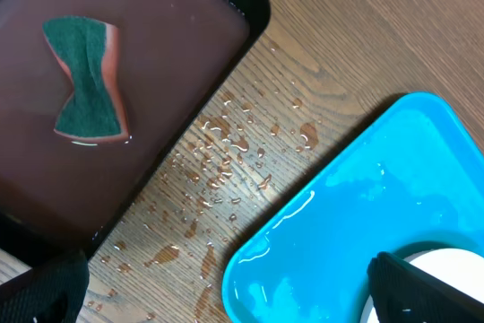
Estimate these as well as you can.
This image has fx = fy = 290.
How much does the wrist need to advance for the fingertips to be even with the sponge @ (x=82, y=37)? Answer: About 160 millimeters.
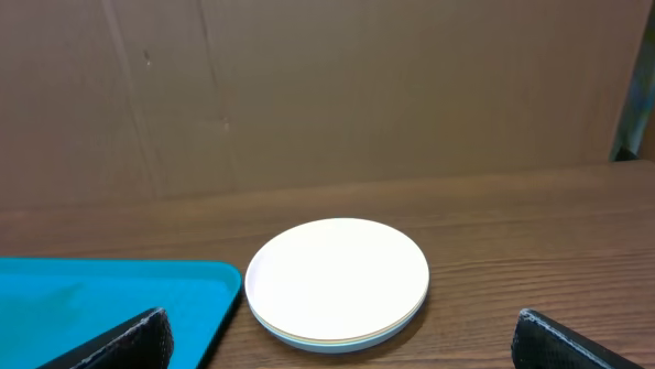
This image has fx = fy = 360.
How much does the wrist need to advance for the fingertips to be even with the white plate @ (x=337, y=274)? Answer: About 247 millimeters.
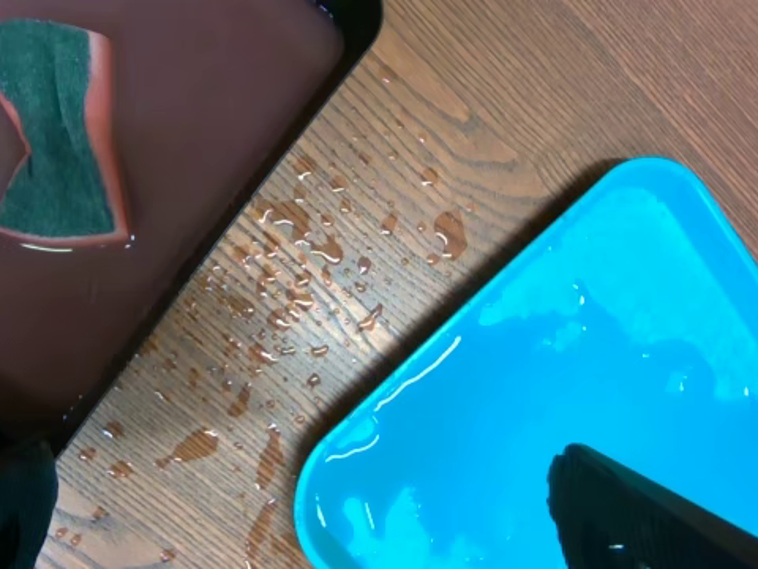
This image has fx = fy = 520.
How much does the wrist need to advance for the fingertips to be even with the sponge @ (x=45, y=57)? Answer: About 158 millimeters.
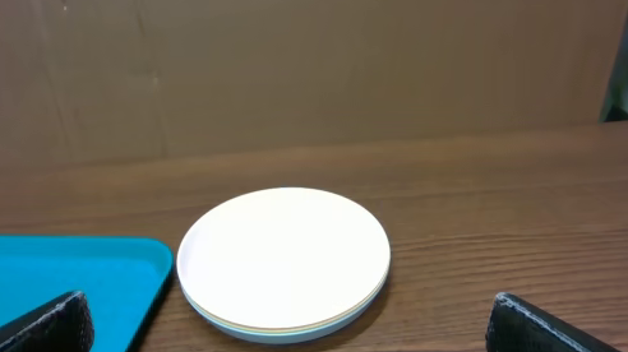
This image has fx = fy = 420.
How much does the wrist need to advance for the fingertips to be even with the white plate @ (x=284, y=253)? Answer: About 247 millimeters.
